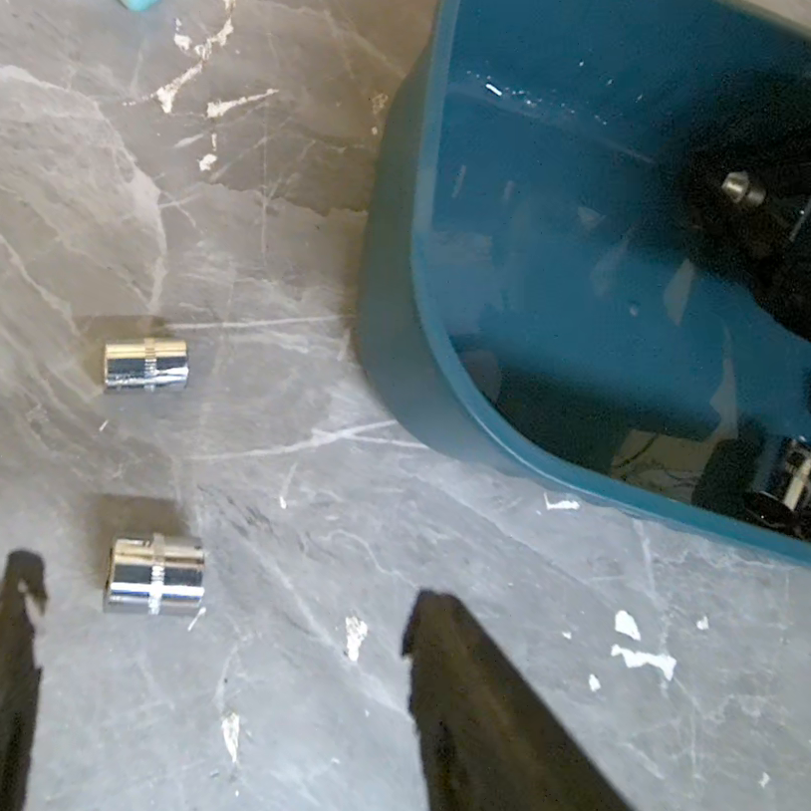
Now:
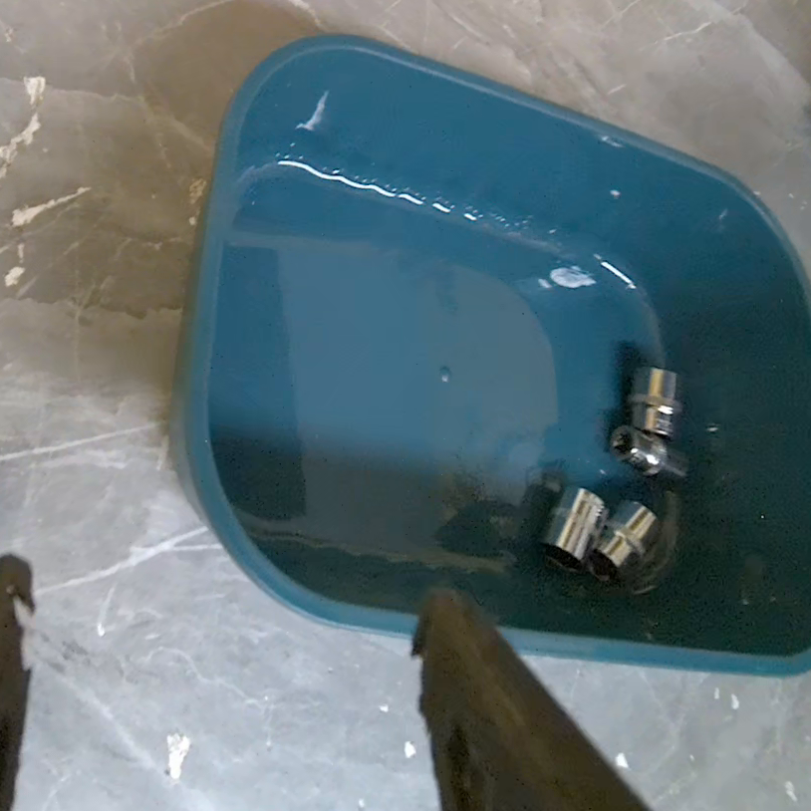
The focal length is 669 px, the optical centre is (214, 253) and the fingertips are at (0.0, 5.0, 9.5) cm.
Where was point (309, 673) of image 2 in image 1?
[488, 583]
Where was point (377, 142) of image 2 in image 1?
[564, 60]
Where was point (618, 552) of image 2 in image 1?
out of view
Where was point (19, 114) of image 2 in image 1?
[214, 17]
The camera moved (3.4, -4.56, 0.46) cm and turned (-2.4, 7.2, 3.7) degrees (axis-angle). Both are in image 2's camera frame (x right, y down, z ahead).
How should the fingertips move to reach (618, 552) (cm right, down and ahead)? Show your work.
In image 1: out of view, so can't triangulate
Depth ≈ 25.1 cm
Right of the camera ≈ 15.2 cm
Down from the camera ≈ 10.5 cm
Offset = (right, down, depth) - fingertips = (15.2, 10.5, 25.1) - (0.0, 5.0, 9.5) = (15.2, 5.5, 15.6) cm
Would closing now pinch that exact spot? no
